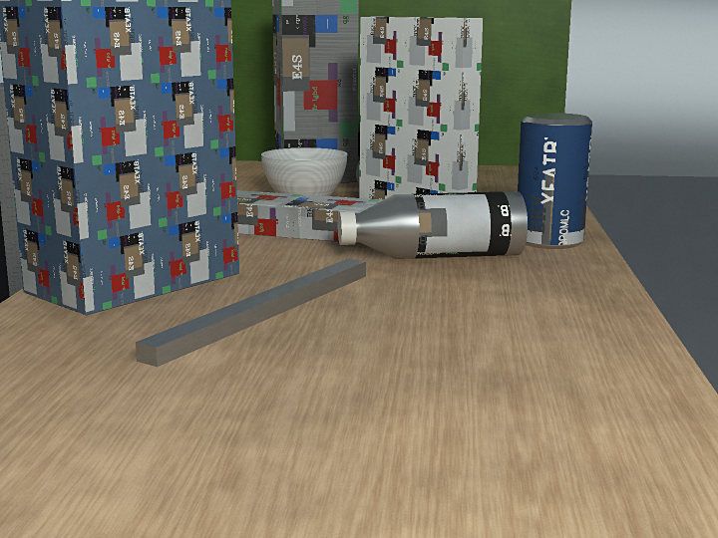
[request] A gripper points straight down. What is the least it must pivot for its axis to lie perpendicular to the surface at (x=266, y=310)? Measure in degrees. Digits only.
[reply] 90
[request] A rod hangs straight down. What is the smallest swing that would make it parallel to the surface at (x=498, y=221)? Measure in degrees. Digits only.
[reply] 17
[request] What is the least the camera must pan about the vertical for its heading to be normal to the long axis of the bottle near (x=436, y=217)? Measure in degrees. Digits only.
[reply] 8
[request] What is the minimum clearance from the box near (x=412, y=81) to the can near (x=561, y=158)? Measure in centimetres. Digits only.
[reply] 6.9
